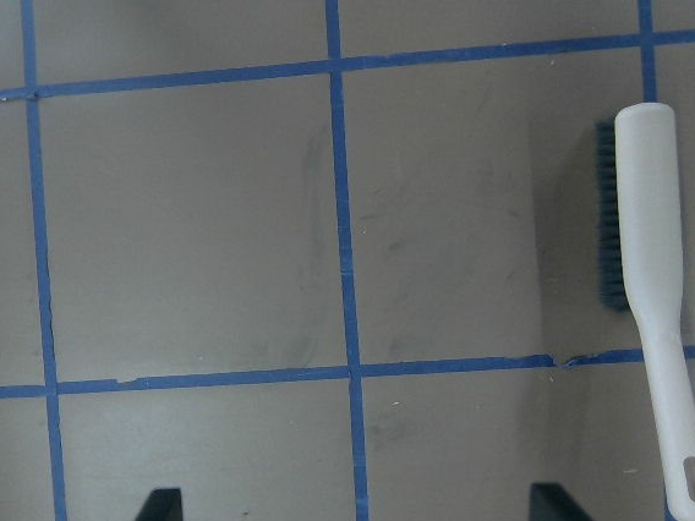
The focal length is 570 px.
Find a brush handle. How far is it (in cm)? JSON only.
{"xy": [646, 153], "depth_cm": 37.9}
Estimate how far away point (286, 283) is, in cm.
44.8
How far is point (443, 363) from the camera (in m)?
0.444
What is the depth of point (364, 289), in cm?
44.5
